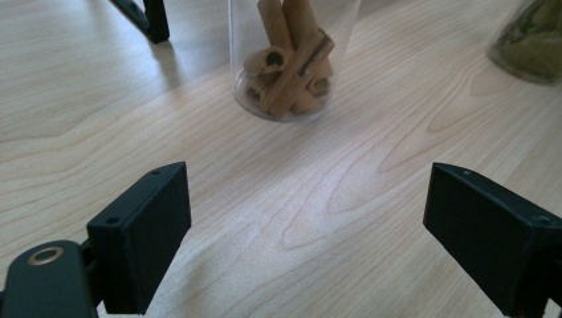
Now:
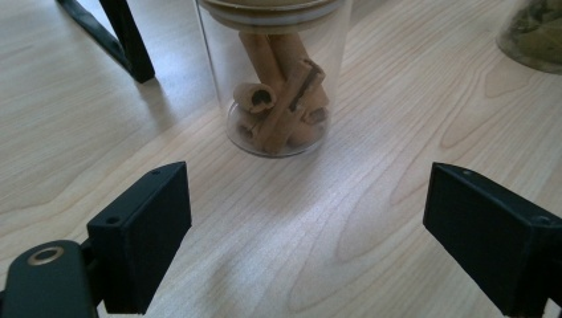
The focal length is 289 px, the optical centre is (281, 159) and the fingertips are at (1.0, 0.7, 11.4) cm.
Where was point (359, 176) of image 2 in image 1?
[354, 146]
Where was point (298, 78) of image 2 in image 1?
[310, 45]
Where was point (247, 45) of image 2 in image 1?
[262, 12]
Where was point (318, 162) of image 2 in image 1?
[317, 129]
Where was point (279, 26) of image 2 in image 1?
out of view
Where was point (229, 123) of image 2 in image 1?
[237, 88]
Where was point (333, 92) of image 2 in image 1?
[337, 70]
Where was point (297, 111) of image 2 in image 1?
[305, 77]
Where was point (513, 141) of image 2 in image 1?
[491, 133]
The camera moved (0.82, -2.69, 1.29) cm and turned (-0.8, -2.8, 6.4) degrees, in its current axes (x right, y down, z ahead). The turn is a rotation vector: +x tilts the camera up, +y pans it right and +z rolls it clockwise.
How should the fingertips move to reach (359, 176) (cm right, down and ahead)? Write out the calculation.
In image 1: (354, 146)
Lens distortion: small
Without the rotation = (354, 146) rotated by (0.8, 2.8, -6.4) degrees = (367, 133)
Shift in y = 133 - 176 = -43 px
Pixels from centre = 133 - 159 = -26 px
Depth = (focal length · move down - pixels from centre · move ahead) / shift = (289 · (-2.69) - (-26) · 1.29) / (-43) = (-777.41 - (-33.54)) / (-43) = -743.87 / (-43) = 17.3 cm
Right of the camera = (x - centre x) · depth / focal length = (359 - 281) · 17.3 / 289 = 4.7 cm
Down from the camera = (y - centre y) · depth / focal length = (176 - 159) · 17.3 / 289 = 1.0 cm
From the fingertips = (right, down, depth) - fingertips = (4.7, 1.0, 17.3) - (1.0, 0.7, 11.4) = (3.7, 0.3, 5.9) cm
If I closed now, would that point be between the fingertips? no
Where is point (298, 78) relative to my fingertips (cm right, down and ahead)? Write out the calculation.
In image 1: (310, 45)
Lens distortion: small
Without the rotation = (310, 45) rotated by (0.8, 2.8, -6.4) degrees = (311, 36)
Shift in y = 36 - 78 = -42 px
Pixels from centre = 36 - 159 = -123 px
Depth = (focal length · move down - pixels from centre · move ahead) / shift = (289 · (-2.69) - (-123) · 1.29) / (-42) = (-777.41 - (-158.67)) / (-42) = -618.74 / (-42) = 14.7 cm
Right of the camera = (x - centre x) · depth / focal length = (298 - 281) · 14.7 / 289 = 0.9 cm
Down from the camera = (y - centre y) · depth / focal length = (78 - 159) · 14.7 / 289 = -4.1 cm
From the fingertips = (right, down, depth) - fingertips = (0.9, -4.1, 14.7) - (1.0, 0.7, 11.4) = (-0.1, -4.8, 3.3) cm
If I closed now, would that point be between the fingertips? no
